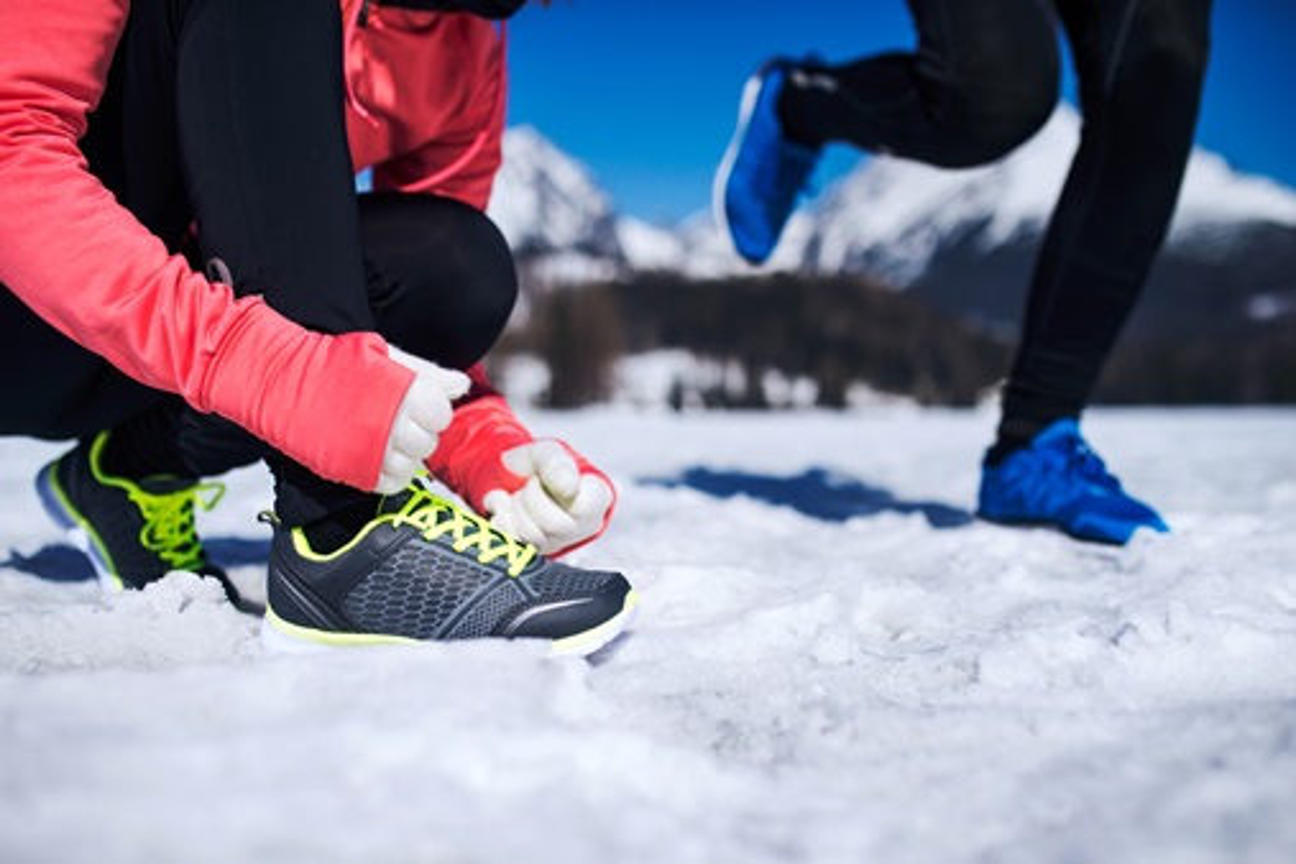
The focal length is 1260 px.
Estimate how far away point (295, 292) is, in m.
0.83
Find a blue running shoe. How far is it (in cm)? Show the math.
Pixel: (760, 169)
Endpoints: (750, 262), (775, 60)
Apparent size = √((775 - 750)² + (262 - 60)²) = 204 px
Actual size ≈ 27.4 cm
Depth = focal length × actual size / apparent size = 1260 × 27.4 / 204 = 169.2 cm
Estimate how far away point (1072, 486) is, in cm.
137.4
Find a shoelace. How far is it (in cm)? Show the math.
Pixel: (461, 530)
Endpoints: (407, 502), (530, 561)
Apparent size = √((530 - 407)² + (561 - 502)²) = 136 px
Actual size ≈ 9.6 cm
Depth = focal length × actual size / apparent size = 1260 × 9.6 / 136 = 88.9 cm
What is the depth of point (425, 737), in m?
0.67
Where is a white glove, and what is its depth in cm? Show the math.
Pixel: (417, 420)
Endpoints: (389, 494), (438, 366)
Apparent size = √((438 - 389)² + (494 - 366)²) = 137 px
Actual size ≈ 8.4 cm
Depth = focal length × actual size / apparent size = 1260 × 8.4 / 137 = 77.3 cm
